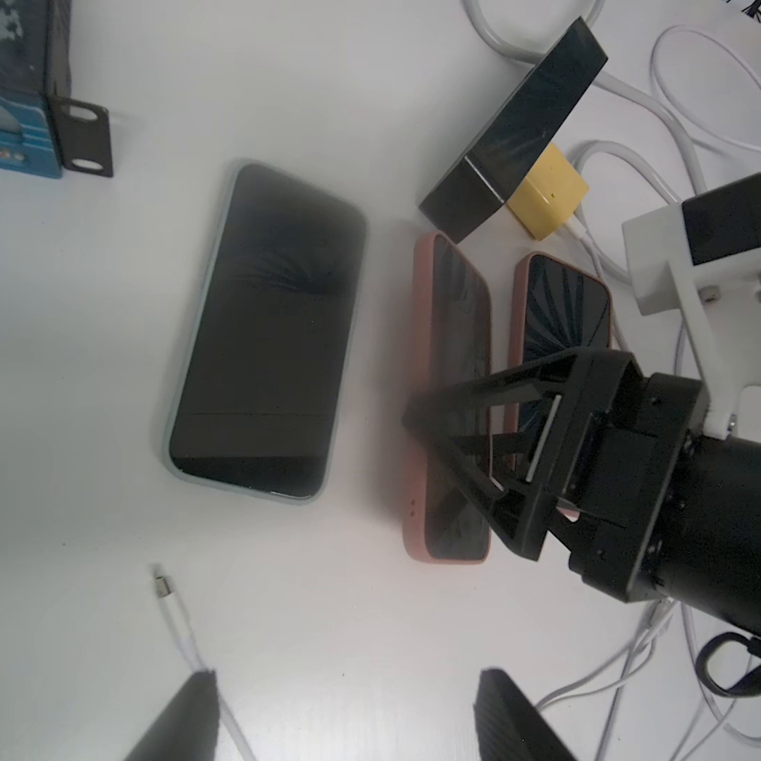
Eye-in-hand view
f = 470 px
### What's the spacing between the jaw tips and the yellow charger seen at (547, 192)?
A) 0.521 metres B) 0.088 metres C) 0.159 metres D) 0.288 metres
D

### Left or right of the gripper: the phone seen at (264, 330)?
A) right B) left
B

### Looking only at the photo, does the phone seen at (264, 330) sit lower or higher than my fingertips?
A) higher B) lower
A

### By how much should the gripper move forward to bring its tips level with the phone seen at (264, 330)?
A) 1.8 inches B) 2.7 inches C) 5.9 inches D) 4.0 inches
C

